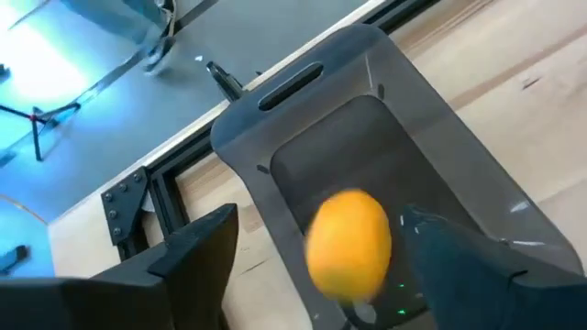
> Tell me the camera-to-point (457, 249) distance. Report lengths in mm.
about 73 mm
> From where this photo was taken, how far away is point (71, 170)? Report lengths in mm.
about 1674 mm
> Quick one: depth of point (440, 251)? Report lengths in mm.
about 81 mm
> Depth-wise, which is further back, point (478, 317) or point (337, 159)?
point (337, 159)
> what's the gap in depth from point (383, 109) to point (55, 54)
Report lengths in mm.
about 1700 mm
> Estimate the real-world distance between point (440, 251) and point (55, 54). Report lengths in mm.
about 2612 mm
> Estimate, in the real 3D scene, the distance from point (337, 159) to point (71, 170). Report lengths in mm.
about 1928 mm
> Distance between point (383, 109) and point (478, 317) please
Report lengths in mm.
about 212 mm
